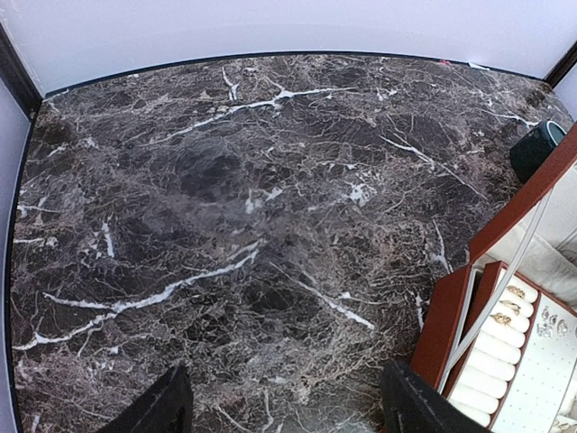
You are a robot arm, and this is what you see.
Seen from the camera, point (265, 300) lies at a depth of 27 cm.
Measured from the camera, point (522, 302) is 22 cm away.
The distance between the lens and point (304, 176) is 33 cm.
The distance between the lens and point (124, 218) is 29 cm.
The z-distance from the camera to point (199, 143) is 33 cm.
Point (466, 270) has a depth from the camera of 24 cm.
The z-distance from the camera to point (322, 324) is 27 cm.
